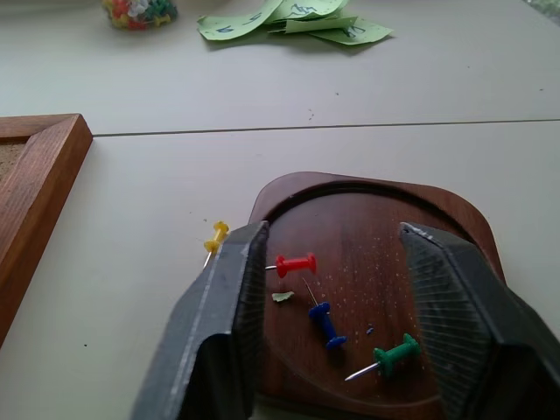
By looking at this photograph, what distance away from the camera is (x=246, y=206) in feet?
0.545

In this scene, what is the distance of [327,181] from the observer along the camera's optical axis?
16.0cm

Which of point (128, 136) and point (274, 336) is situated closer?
point (274, 336)

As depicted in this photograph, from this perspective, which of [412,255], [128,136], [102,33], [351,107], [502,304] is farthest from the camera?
[102,33]

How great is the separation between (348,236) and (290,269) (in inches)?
1.18

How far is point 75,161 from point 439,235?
0.175m

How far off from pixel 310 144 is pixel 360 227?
0.231ft

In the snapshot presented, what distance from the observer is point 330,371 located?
11.0 centimetres

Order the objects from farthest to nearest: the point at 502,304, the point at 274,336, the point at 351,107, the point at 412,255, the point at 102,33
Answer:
the point at 102,33 > the point at 351,107 > the point at 274,336 > the point at 412,255 > the point at 502,304

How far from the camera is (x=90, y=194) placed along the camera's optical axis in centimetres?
16.9

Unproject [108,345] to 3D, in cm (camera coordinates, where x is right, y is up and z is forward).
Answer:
(-6.0, -4.8, 12.2)

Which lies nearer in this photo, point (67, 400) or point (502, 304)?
point (502, 304)

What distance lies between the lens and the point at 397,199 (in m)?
0.156

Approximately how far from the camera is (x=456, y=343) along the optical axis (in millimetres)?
67

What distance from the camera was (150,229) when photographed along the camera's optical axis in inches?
6.17

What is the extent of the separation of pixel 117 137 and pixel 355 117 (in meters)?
0.144

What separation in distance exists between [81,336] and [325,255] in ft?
0.313

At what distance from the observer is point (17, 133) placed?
176mm

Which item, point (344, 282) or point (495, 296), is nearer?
point (495, 296)

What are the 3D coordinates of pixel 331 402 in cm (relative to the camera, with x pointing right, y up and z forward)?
(1.7, -5.8, 10.4)

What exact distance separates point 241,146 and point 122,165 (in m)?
0.065

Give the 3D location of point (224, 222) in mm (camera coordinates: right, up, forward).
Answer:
(-24, -6, 160)

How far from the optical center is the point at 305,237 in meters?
0.144
